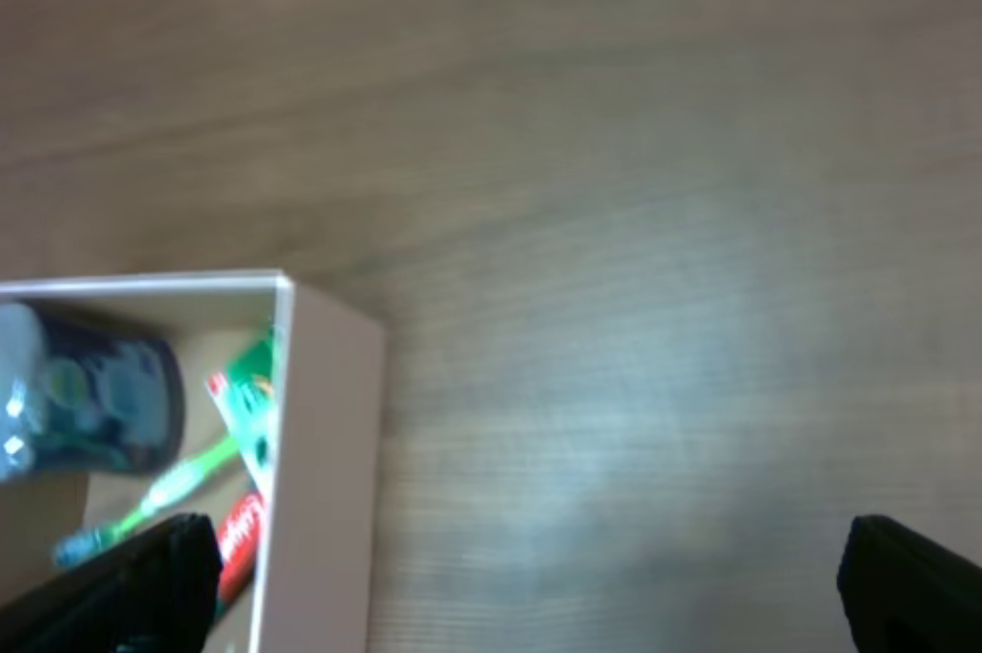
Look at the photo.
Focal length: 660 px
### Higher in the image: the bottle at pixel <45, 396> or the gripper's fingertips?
the bottle at pixel <45, 396>

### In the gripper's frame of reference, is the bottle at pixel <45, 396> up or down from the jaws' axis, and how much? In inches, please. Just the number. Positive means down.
3.3

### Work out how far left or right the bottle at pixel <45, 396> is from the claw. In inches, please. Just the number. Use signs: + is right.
-8.5

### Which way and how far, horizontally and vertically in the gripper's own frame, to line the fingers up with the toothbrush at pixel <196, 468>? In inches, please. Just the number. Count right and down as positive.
-6.9, 5.9

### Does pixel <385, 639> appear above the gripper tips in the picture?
no

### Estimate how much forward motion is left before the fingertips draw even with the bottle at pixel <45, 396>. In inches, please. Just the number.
7.0

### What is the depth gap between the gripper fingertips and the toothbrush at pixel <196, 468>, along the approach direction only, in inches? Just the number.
8.2

